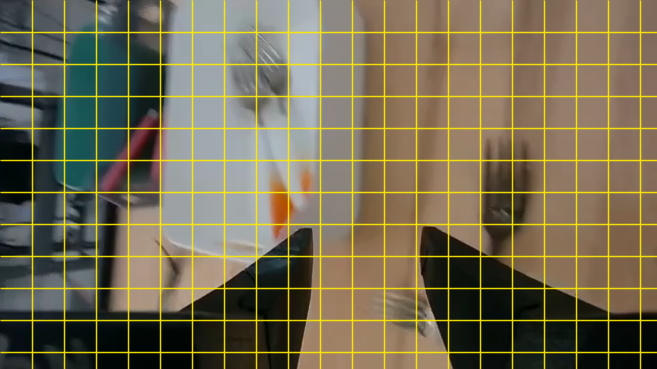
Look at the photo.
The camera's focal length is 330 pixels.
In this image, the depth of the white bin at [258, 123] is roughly 12.0 inches.
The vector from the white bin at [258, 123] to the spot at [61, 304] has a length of 155.3 inches.
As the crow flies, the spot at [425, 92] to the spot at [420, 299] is 5.3 inches.
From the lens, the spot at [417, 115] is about 8.7 inches away.
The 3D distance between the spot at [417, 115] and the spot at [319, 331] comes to 7.1 inches.
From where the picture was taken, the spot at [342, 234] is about 9.7 inches away.
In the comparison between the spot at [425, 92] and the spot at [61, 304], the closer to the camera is the spot at [425, 92].
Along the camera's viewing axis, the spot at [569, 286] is 6.6 inches out.
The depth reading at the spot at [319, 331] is 10.4 inches.
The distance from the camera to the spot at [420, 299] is 8.5 inches.
